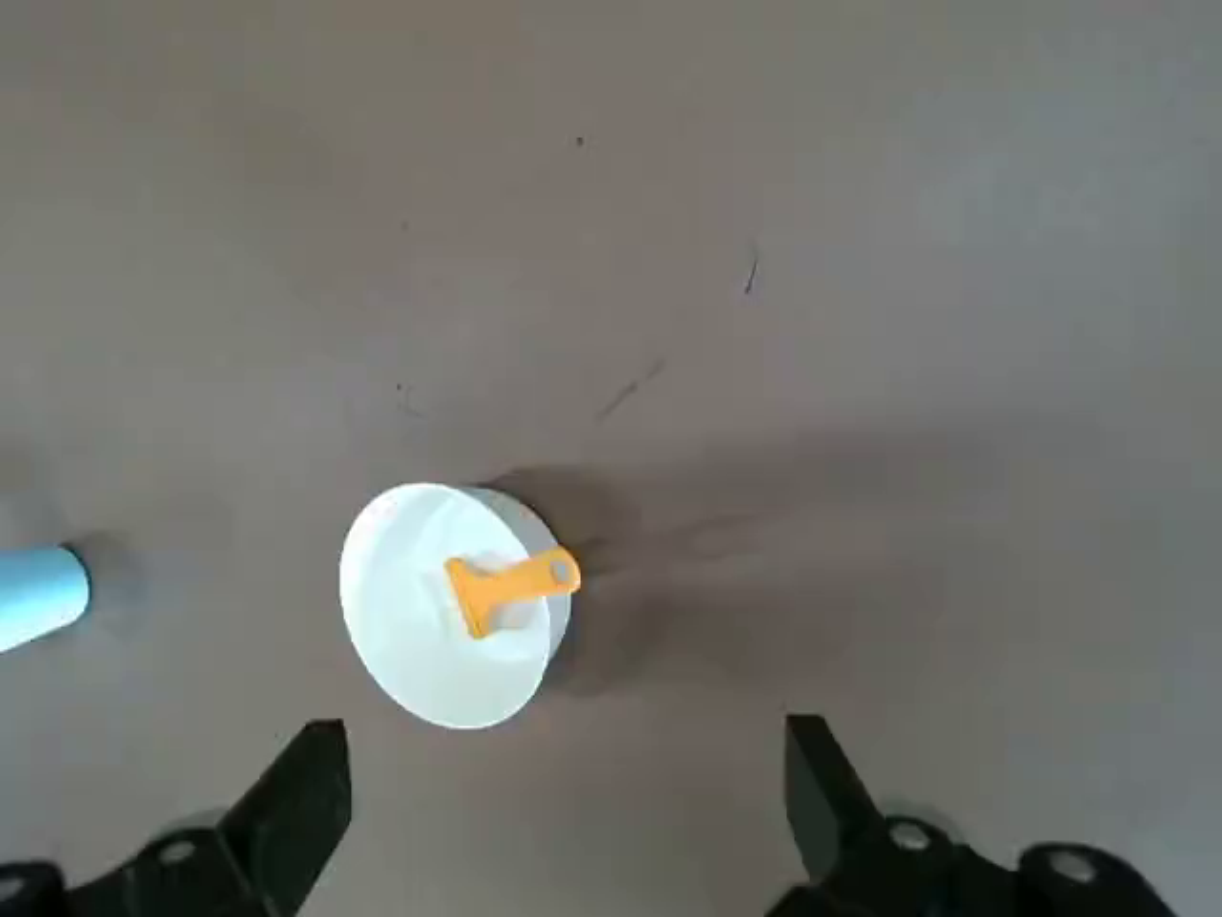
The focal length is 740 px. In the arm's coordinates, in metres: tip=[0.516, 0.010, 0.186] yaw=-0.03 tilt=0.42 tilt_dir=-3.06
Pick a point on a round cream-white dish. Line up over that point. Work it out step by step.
Round cream-white dish: at (455, 633)
Going straight down, the gripper lands at: (767, 522)
Error right in the picture ≈ -0.161 m
Error up in the picture ≈ -0.073 m
Picture right, in the arm's axes = (cos(yaw), sin(yaw)) = (cos(-0.03), sin(-0.03)) = (1.000, -0.030)
Picture up, in the arm's axes = (-sin(yaw), cos(yaw)) = (0.030, 1.000)
Move = error right × picture right + error up × picture up = -0.161 × (1.000, -0.030) + (-0.073) × (0.030, 1.000) = (-0.163, -0.068) m
Target = tip + move = (0.516, 0.010) + (-0.163, -0.068) = (0.353, -0.058) m
Distance to move = √((-0.163)² + (-0.068)²) = 0.177 m
Lined up already (within 0.02 m)? 0.177 ≥ 0.02, so no
